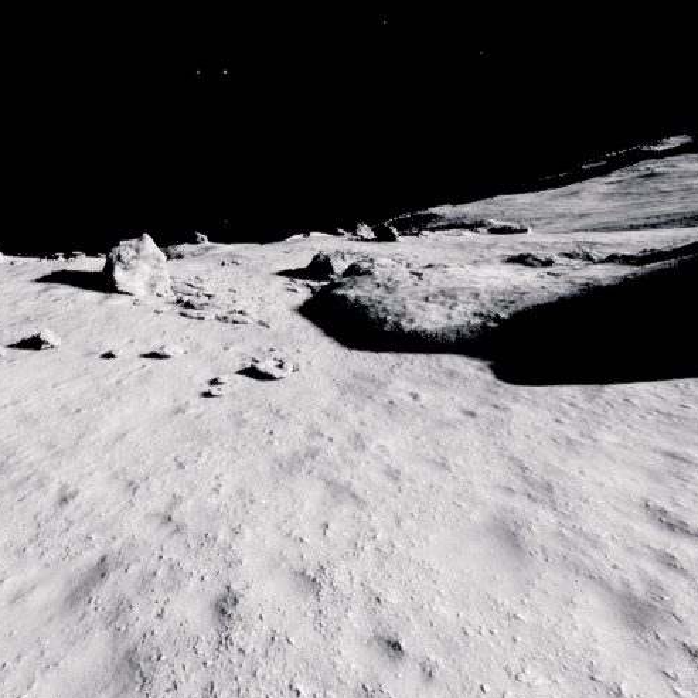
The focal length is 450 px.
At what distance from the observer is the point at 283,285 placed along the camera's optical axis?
29.9 metres

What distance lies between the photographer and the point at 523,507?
796 cm

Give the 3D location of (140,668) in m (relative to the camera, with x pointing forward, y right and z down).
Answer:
(4.80, -2.20, 3.34)

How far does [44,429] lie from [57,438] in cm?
59

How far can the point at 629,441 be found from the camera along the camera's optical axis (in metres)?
10.8

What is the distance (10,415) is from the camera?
34.8ft

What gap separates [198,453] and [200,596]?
409 centimetres

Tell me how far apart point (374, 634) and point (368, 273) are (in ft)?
81.0

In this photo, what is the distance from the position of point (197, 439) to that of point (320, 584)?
17.3 feet

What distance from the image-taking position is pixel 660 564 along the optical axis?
670cm

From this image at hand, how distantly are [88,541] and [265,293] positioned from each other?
2117cm

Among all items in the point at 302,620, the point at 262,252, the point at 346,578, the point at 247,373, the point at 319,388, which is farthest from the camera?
the point at 262,252

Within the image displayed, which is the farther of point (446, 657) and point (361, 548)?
point (361, 548)

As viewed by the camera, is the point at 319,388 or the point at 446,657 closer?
the point at 446,657

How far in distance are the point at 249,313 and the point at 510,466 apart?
16.1m

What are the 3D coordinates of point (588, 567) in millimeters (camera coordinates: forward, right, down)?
(6581, 3158, 2887)

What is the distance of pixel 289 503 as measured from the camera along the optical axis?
7870mm

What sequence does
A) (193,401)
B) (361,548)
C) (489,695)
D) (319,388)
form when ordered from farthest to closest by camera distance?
1. (319,388)
2. (193,401)
3. (361,548)
4. (489,695)

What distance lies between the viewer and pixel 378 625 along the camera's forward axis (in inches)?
214

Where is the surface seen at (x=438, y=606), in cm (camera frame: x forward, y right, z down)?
(576, 103, 306)

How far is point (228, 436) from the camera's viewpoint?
10399 mm

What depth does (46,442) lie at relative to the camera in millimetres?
9693

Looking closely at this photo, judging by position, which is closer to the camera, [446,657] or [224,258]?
[446,657]
